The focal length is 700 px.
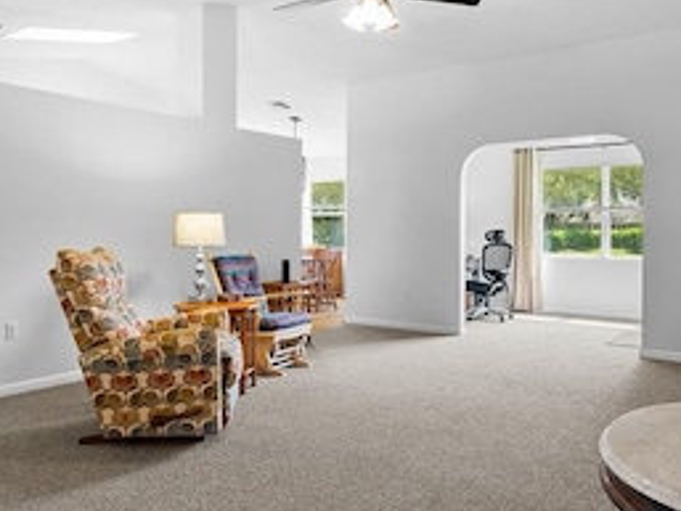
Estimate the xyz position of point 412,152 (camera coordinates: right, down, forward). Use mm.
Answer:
(785, -1130, 7523)

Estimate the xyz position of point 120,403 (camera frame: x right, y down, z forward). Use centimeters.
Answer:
(-113, 76, 368)

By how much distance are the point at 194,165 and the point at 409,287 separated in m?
2.81

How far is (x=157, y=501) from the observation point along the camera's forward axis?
292 centimetres

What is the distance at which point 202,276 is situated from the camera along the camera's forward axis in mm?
5858

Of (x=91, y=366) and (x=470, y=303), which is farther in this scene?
(x=470, y=303)

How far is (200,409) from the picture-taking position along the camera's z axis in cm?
371

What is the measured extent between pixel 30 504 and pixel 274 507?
990 millimetres

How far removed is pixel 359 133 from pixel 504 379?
3742mm

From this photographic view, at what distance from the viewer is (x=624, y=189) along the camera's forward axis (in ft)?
29.2

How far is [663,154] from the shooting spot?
5.95 meters

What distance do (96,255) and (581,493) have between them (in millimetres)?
2944

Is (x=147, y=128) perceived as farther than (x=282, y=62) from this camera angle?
No

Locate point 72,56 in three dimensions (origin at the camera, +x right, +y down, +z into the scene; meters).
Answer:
(-2.97, -2.23, 7.81)

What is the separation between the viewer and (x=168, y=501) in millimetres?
2916

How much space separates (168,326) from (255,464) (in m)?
0.94

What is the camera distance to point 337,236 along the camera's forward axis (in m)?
13.0

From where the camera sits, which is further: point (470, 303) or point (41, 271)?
point (470, 303)

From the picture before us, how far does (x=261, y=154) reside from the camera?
256 inches

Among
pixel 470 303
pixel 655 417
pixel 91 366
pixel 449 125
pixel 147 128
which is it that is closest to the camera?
pixel 655 417

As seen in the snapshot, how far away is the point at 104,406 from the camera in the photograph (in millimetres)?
3698

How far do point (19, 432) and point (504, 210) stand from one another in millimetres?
7151

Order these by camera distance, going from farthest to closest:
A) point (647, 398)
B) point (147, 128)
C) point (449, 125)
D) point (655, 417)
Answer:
point (449, 125) > point (147, 128) > point (647, 398) > point (655, 417)
